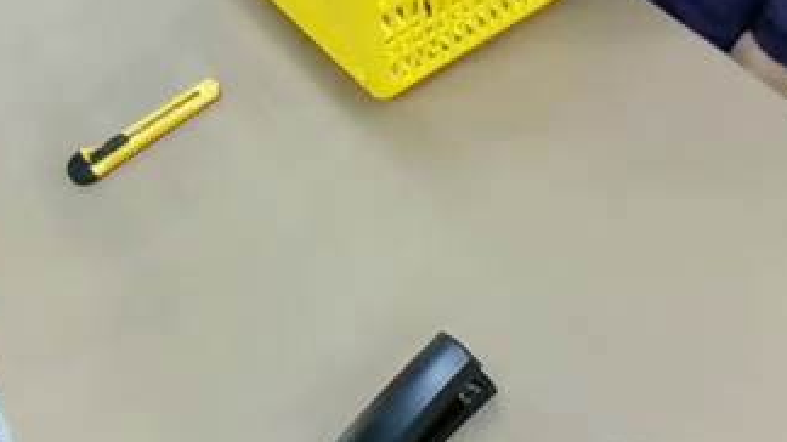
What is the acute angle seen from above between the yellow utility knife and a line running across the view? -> ~34 degrees.
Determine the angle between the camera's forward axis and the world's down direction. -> ~38 degrees.
